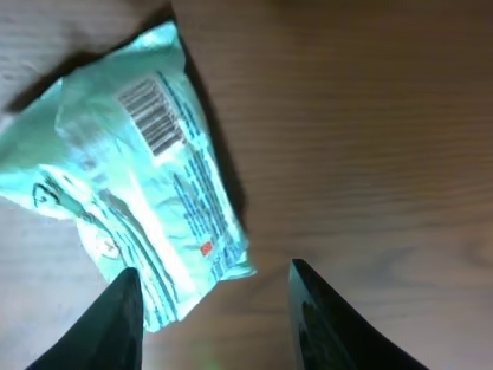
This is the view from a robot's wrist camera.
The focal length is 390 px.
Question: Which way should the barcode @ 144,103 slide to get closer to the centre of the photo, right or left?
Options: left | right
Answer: right

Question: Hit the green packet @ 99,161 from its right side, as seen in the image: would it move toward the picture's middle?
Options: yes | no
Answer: no

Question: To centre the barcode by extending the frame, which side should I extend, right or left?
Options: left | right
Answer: left

